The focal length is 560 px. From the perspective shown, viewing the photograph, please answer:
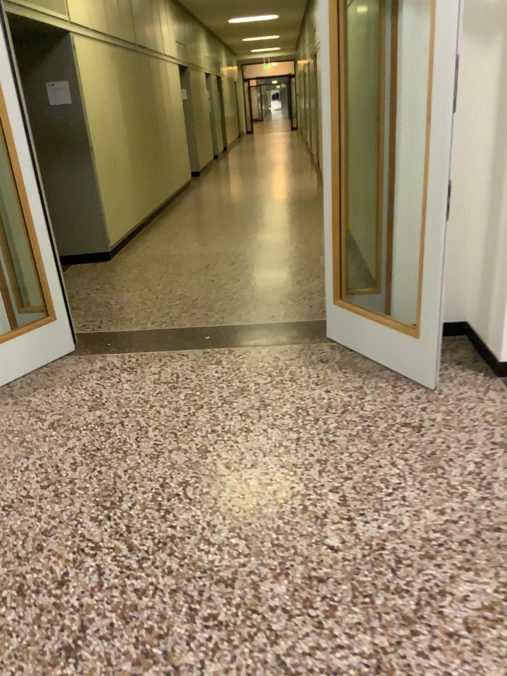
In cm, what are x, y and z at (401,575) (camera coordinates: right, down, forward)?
(49, 81, 184)

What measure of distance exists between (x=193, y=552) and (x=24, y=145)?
2609mm

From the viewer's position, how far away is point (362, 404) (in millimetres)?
2891

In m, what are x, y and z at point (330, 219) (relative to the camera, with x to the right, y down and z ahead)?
(0.48, -0.69, 3.44)

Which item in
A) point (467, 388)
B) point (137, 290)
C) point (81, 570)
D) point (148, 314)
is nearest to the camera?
point (81, 570)

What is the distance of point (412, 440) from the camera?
255 cm

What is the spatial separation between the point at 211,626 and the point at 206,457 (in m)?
0.91

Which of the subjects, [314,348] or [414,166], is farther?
[314,348]

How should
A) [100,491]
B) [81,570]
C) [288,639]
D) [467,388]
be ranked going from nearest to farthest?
[288,639], [81,570], [100,491], [467,388]

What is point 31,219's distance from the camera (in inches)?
140

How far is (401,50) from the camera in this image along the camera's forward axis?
305 cm

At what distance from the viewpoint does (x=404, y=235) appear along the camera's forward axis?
11.1ft

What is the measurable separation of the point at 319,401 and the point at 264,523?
3.10ft

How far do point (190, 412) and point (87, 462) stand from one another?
0.59m

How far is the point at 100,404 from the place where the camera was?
122 inches

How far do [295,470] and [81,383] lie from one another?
1.56 m

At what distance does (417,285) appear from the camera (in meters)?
2.79

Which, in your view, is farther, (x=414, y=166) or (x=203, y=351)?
(x=203, y=351)

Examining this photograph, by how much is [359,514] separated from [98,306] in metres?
3.12

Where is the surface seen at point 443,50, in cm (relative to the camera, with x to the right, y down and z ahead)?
(81, -119, 237)

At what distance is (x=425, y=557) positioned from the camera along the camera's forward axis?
1.91m

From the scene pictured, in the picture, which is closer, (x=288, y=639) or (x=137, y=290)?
(x=288, y=639)

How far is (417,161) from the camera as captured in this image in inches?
121
